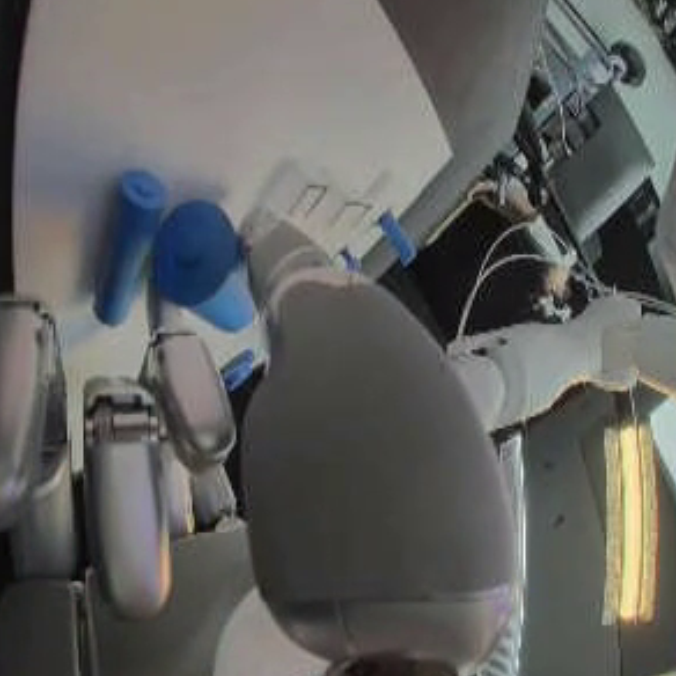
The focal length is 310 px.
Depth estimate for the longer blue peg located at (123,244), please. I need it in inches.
2.9

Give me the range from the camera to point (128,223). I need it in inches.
2.7

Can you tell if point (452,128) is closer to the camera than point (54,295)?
no

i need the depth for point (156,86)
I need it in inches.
2.4

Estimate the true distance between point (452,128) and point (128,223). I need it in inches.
11.6

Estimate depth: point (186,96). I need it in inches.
2.7

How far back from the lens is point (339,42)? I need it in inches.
3.8

